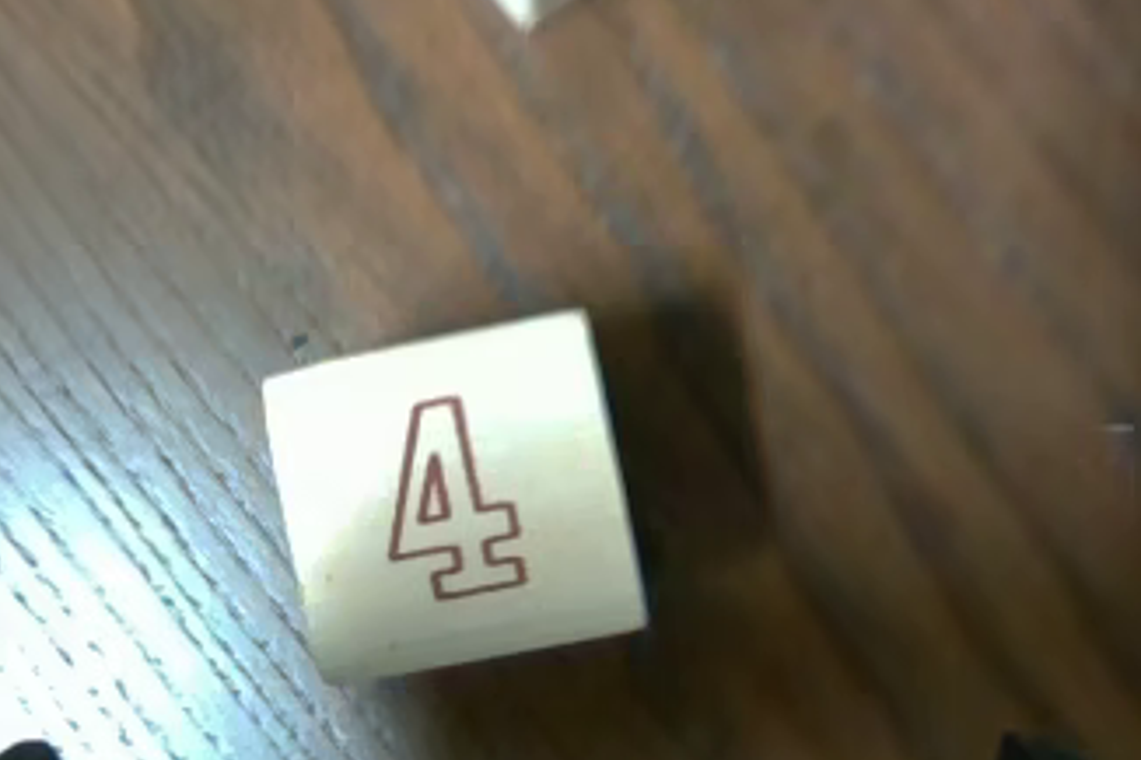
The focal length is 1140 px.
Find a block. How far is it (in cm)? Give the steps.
Location: (453, 499)
Opposite edges: (290, 533), (616, 468)
Size in pixels = sqrt((616 - 290)^2 + (533 - 468)^2) = 332 px
Real size ≈ 3.0 cm
Depth = focal length * real size / size in pixels = 1140 * 3.0 / 332 = 10.3 cm
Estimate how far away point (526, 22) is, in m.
0.13
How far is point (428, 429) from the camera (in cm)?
10.1
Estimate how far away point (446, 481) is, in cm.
10.1
